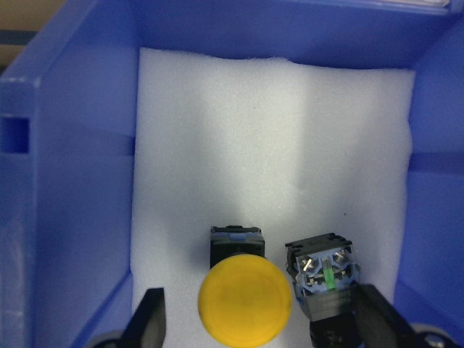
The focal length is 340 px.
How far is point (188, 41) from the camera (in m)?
0.197
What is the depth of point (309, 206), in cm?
21.3
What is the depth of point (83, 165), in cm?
13.1
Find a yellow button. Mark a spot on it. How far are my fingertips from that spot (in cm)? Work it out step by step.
Where the fingertips would meet: at (258, 295), depth: about 16.0 cm
Yellow button: at (245, 293), depth: about 13.3 cm
Ahead = object depth - fingertip depth = 13.3 - 16.0 = -2.7 cm
Right of the fingertips: about -0.7 cm
Down from the fingertips: about -1.1 cm
Total distance = sqrt(ahead^2 + right^2 + down^2) = sqrt((-2.7)^2 + (-0.7)^2 + (-1.1)^2) = 3.0 cm
